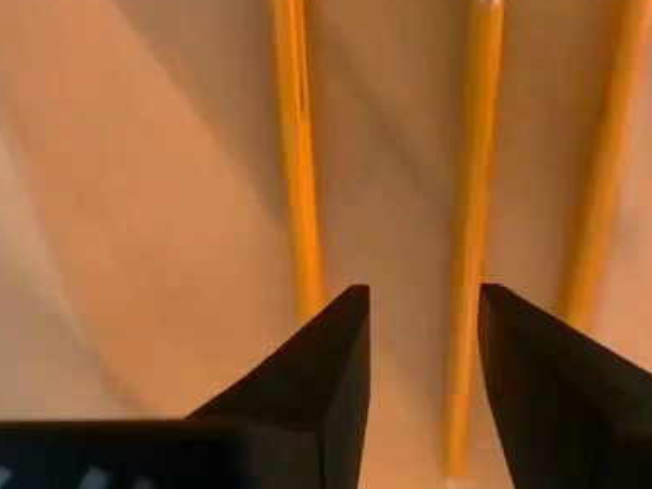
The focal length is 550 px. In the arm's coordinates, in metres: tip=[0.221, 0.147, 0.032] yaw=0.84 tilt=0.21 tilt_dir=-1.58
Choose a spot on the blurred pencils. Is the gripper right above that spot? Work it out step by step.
Blurred pencils: at (475, 128)
Going straight down, the gripper lands at: (438, 215)
Offset right in the picture ≈ 0.008 m
Offset up in the picture ≈ 0.024 m
Picture right, in the arm's axes = (cos(yaw), sin(yaw)) = (cos(0.84), sin(0.84)) = (0.667, 0.745)
Picture up, in the arm's axes = (-sin(yaw), cos(yaw)) = (-0.745, 0.667)
Move = offset right · picture right + offset up · picture up = 0.008 · (0.667, 0.745) + 0.024 · (-0.745, 0.667) = (-0.013, 0.022) m
New position = tip + move = (0.221, 0.147) + (-0.013, 0.022) = (0.208, 0.169) m
Length of the move = √((-0.013)² + 0.022²) = 0.026 m
Lined up (within 0.02 m)? 0.026 ≥ 0.02, so no
